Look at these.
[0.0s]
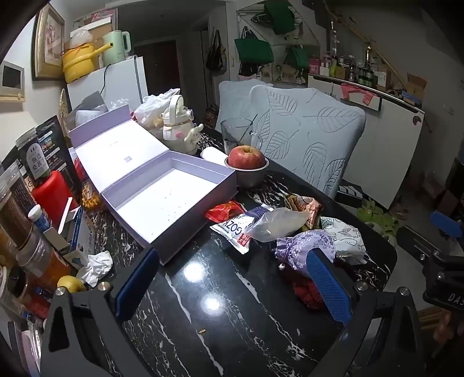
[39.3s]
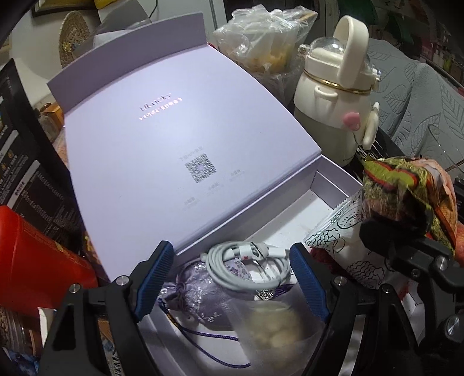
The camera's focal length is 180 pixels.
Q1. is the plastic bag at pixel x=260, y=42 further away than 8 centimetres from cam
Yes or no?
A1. yes

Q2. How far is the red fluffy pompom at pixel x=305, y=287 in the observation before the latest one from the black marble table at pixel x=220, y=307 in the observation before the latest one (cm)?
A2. 11.4 centimetres

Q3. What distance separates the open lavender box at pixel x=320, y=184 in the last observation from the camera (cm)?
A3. 18.4 centimetres

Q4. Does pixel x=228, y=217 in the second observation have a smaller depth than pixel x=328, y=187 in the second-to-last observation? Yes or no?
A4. yes

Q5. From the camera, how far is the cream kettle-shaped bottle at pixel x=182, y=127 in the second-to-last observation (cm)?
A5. 45.3 centimetres

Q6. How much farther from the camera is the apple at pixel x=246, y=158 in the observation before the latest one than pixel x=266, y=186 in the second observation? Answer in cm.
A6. 20.5 centimetres

